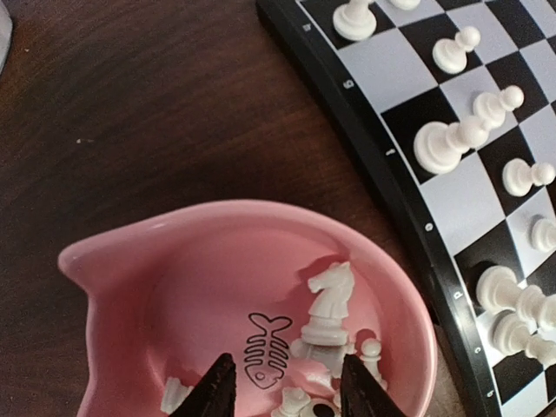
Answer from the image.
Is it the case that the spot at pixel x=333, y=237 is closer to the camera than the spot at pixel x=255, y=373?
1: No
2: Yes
2
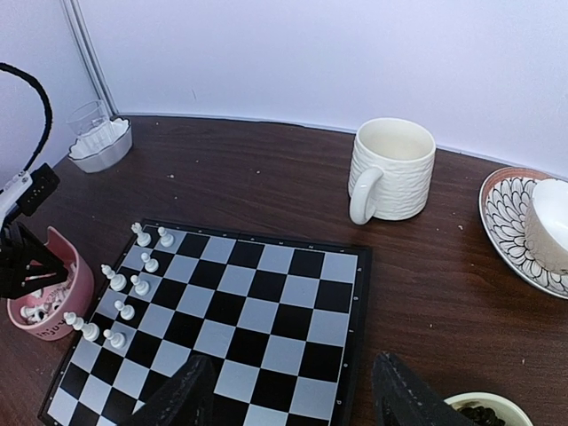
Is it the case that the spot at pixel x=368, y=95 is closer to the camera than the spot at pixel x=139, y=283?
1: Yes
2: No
2
